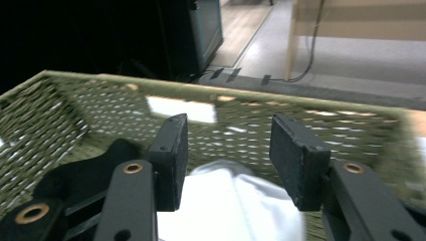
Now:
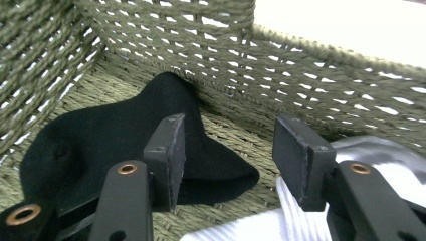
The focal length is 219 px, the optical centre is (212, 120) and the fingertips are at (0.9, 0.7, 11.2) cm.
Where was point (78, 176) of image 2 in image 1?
[64, 199]
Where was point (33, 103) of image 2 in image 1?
[41, 163]
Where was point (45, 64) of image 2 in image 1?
[53, 140]
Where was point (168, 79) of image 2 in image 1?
[120, 142]
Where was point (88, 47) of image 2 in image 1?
[78, 130]
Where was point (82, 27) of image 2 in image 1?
[76, 120]
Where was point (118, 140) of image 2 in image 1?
[92, 178]
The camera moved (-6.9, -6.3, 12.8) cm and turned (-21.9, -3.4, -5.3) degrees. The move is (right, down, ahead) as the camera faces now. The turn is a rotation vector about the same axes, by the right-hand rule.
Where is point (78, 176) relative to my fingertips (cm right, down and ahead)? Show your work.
Same point in image 1: (64, 199)
Lens distortion: small
Corrected for the turn = (64, 199) rotated by (21.9, 3.4, 5.3) degrees = (86, 99)
Shift in y = 99 - 176 = -77 px
Pixels from centre = 99 - 120 = -21 px
Depth = (focal length × move down - pixels from centre × move ahead) / shift = (219 × (-6.3) - (-21) × 12.8) / (-77) = (-1379.7 - (-268.8)) / (-77) = -1110.9 / (-77) = 14.4 cm
Right of the camera = (x - centre x) × depth / focal length = (78 - 212) × 14.4 / 219 = -8.8 cm
Down from the camera = (y - centre y) × depth / focal length = (176 - 120) × 14.4 / 219 = 3.7 cm
Offset = (right, down, depth) - fingertips = (-8.8, 3.7, 14.4) - (0.9, 0.7, 11.2) = (-9.7, 3.0, 3.2) cm
Between the fingers? no
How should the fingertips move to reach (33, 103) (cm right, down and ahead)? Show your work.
Same point in image 1: (41, 163)
Lens distortion: small
Corrected for the turn = (41, 163) rotated by (21.9, 3.4, 5.3) degrees = (60, 63)
Shift in y = 63 - 103 = -40 px
Pixels from centre = 63 - 120 = -57 px
Depth = (focal length × move down - pixels from centre × move ahead) / shift = (219 × (-6.3) - (-57) × 12.8) / (-40) = (-1379.7 - (-729.6)) / (-40) = -650.1 / (-40) = 16.3 cm
Right of the camera ≈ -13.5 cm
Down from the camera ≈ -1.2 cm
Offset = (right, down, depth) - fingertips = (-13.5, -1.2, 16.3) - (0.9, 0.7, 11.2) = (-14.4, -1.9, 5.1) cm
Between the fingers? no
